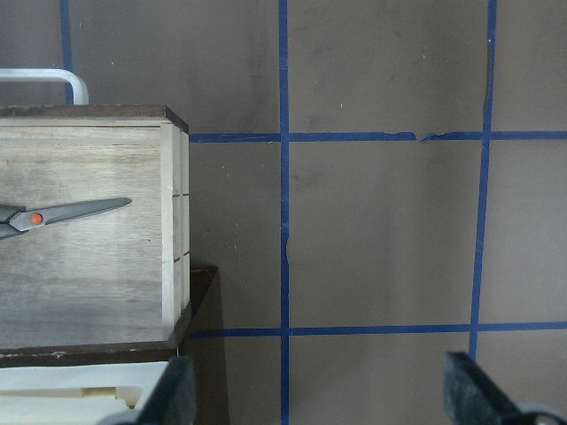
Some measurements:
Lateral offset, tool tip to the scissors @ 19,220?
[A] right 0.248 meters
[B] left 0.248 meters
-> B
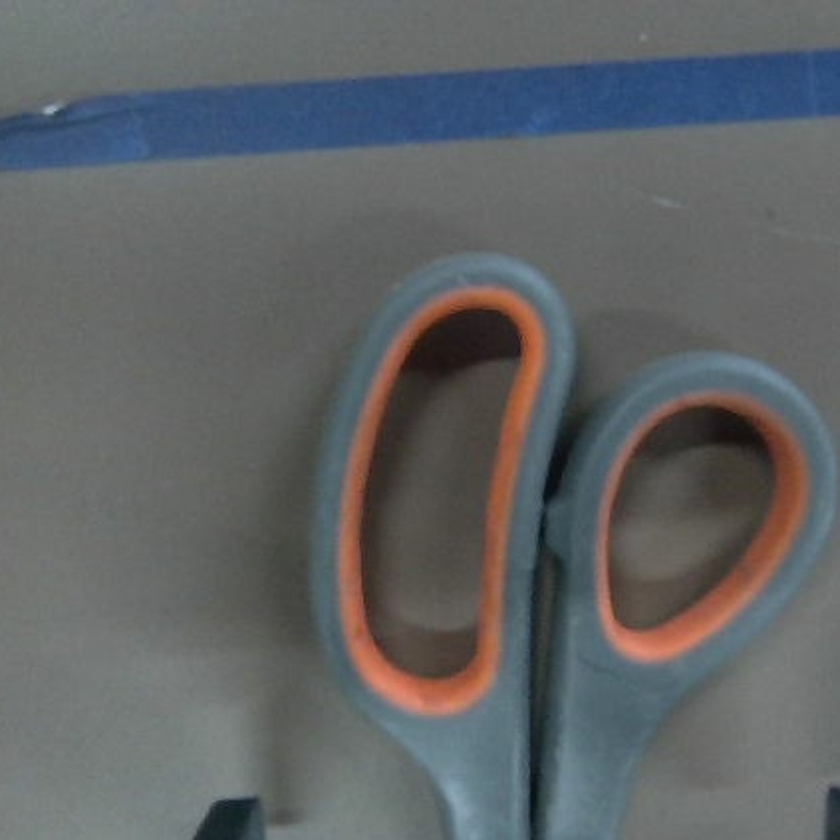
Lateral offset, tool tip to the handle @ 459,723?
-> Left 0.013 meters.
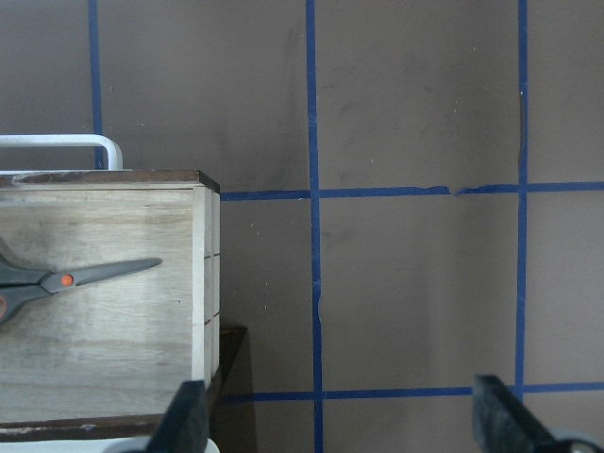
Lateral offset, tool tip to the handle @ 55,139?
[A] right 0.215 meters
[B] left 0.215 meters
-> B
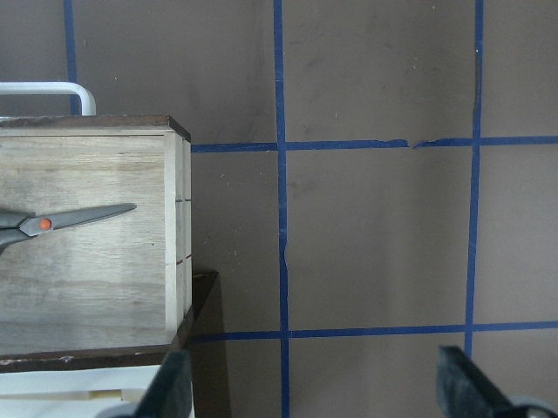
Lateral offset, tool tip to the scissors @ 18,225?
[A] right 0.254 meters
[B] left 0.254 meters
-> B
